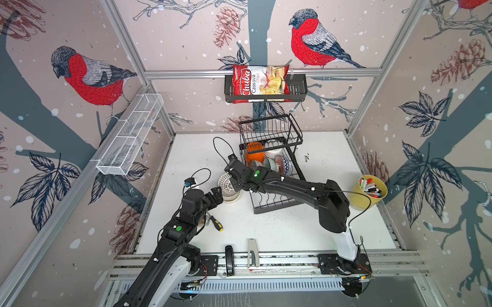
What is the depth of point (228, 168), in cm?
64.4
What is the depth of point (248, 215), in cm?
88.9
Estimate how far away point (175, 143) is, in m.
1.20
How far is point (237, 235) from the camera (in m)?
0.82
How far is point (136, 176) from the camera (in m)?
0.91
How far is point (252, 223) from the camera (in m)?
0.86
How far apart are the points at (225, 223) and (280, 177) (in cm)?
44.2
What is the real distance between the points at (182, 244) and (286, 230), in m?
0.48
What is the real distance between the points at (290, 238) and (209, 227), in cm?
36.6
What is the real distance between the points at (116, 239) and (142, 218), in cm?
16.1
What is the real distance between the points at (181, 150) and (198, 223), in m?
0.63
